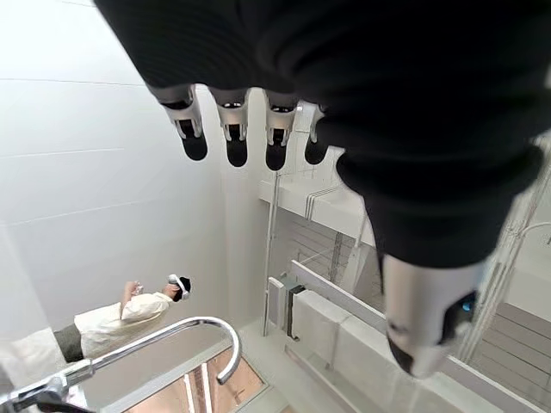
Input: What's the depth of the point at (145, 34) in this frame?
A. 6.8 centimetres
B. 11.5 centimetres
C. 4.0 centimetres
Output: A. 6.8 centimetres
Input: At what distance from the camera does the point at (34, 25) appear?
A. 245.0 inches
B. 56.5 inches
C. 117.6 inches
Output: B. 56.5 inches
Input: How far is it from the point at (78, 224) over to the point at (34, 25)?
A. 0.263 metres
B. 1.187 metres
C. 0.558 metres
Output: B. 1.187 metres
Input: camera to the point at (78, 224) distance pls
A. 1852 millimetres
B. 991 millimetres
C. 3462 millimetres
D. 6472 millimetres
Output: A. 1852 millimetres
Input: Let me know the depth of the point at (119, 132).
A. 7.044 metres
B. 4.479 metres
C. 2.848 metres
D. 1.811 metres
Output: D. 1.811 metres
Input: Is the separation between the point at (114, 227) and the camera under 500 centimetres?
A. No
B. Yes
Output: B. Yes
